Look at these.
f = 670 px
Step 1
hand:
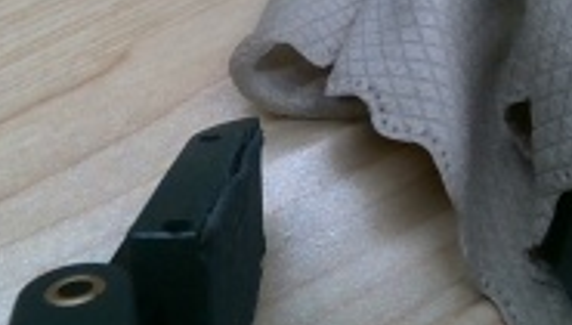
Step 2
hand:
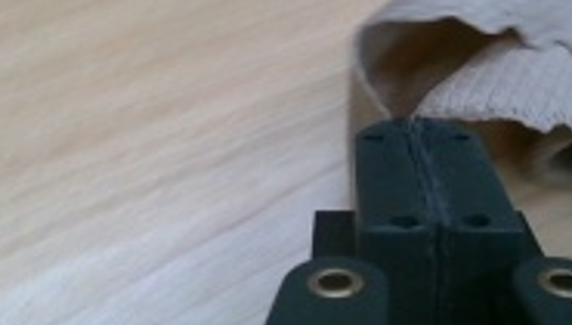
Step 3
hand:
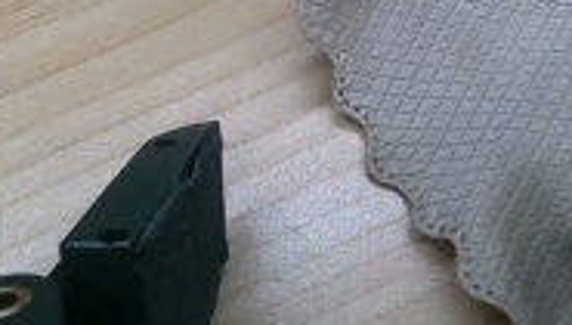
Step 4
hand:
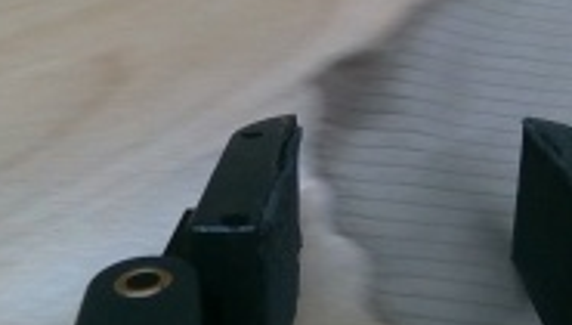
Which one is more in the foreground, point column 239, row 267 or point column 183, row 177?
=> Point column 239, row 267.
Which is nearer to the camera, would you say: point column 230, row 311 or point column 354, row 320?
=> Point column 230, row 311.
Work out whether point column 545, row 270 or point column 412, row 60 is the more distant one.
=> Point column 412, row 60.
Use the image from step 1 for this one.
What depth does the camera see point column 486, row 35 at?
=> 3.8 inches.
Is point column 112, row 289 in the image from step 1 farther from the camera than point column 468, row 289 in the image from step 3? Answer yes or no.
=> No.
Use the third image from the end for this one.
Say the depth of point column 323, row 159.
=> 6.2 inches.
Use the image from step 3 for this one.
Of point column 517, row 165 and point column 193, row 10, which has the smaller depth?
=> Point column 517, row 165.
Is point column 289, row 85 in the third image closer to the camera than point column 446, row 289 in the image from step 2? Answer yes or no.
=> No.
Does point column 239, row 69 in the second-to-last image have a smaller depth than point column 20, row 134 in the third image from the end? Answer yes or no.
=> Yes.
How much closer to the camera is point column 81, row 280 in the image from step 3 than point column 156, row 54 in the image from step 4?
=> 2.4 inches.
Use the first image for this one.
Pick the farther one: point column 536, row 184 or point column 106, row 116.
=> Point column 106, row 116.
